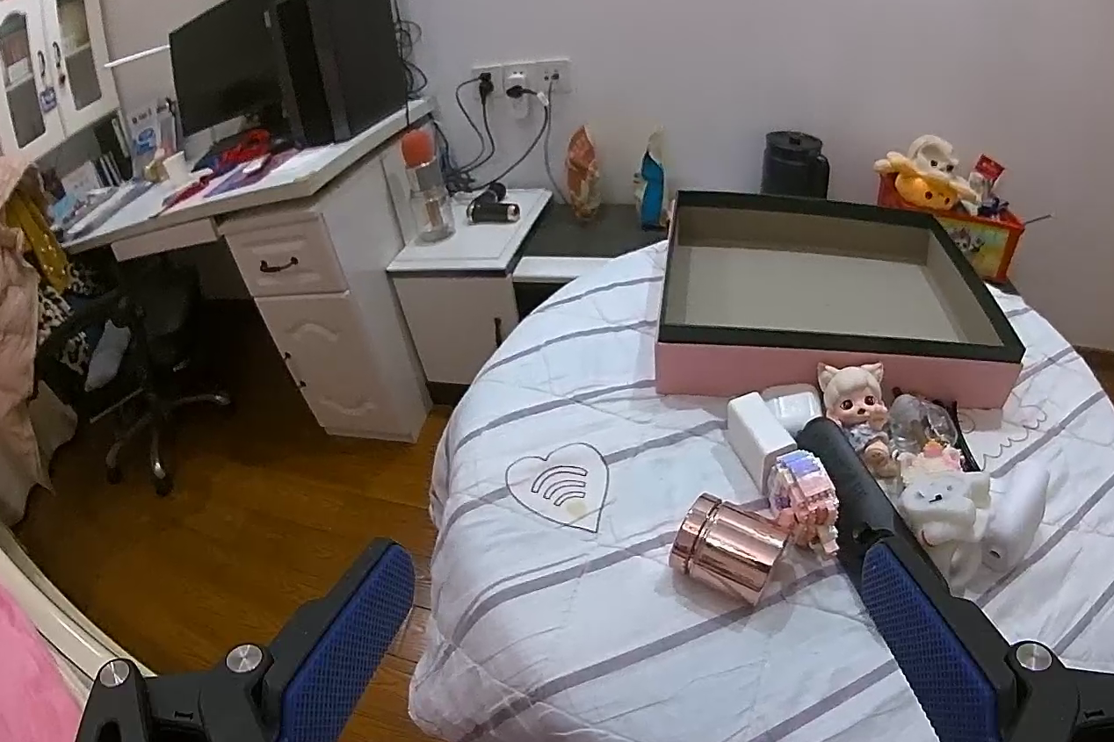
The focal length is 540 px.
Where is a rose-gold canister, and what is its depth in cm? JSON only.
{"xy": [726, 547], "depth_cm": 25.9}
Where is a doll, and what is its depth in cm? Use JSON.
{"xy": [854, 405], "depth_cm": 33.4}
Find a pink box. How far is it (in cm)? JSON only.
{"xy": [776, 285], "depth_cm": 48.6}
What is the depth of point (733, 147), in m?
1.214
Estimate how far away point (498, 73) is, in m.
1.142
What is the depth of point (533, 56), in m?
1.116
